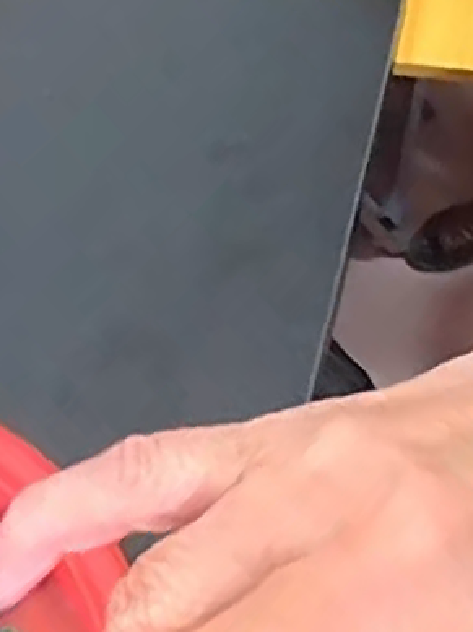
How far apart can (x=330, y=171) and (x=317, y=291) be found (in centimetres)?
5.6

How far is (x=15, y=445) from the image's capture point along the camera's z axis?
304mm

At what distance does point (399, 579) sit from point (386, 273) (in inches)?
42.11

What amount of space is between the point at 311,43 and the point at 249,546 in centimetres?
31.0

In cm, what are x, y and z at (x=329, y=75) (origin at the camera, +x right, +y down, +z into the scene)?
(4.2, -10.9, 41.4)

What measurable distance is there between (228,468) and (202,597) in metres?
0.021

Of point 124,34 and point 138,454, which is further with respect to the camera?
point 124,34

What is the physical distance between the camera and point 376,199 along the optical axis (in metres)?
1.195

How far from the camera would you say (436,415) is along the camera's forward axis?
0.573 feet

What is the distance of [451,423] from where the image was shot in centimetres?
17.3

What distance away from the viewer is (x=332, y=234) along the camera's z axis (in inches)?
14.39

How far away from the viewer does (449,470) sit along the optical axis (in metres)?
0.160

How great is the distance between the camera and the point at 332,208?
373 millimetres

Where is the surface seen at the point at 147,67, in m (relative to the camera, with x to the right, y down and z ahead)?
(-0.045, -0.122, 0.456)

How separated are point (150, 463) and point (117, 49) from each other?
325 mm

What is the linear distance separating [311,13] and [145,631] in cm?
33.0

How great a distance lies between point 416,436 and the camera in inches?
6.59

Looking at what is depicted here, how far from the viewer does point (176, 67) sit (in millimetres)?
451

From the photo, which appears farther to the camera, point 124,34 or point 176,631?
point 124,34

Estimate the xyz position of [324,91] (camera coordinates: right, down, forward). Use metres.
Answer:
(0.039, -0.100, 0.410)
